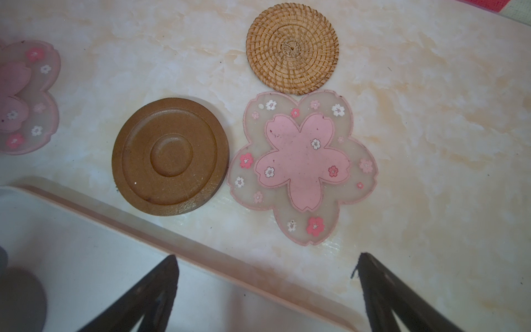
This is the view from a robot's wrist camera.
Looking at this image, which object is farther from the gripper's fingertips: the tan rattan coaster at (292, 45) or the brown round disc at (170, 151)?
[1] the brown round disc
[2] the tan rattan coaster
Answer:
[2]
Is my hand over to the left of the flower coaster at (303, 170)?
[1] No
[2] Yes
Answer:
[2]
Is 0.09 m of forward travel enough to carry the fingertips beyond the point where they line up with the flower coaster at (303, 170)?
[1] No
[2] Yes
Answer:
[1]
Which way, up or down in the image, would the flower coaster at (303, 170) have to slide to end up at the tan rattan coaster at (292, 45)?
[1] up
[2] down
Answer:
[1]
